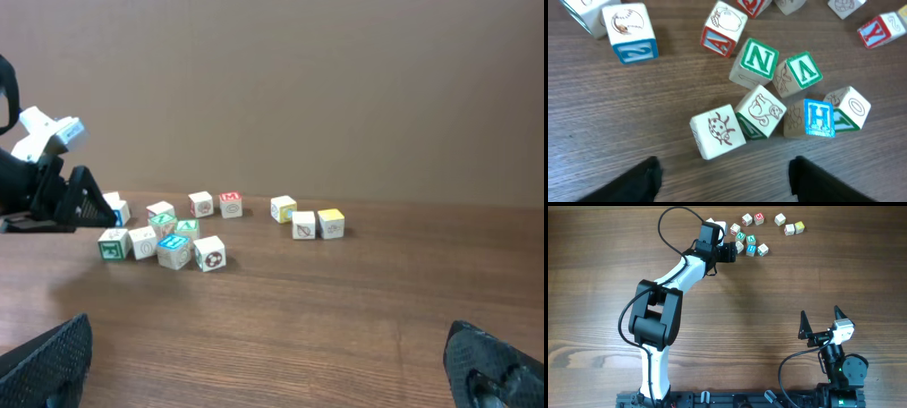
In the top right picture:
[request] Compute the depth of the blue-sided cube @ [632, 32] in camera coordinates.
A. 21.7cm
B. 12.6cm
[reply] B
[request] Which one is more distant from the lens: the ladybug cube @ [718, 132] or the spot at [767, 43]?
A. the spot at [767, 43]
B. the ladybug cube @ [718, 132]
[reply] A
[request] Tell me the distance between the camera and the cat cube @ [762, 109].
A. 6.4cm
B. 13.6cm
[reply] B
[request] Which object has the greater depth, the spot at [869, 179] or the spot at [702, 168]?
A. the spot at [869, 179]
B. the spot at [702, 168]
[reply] A
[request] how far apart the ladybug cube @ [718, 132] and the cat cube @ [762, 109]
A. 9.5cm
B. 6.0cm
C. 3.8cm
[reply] C
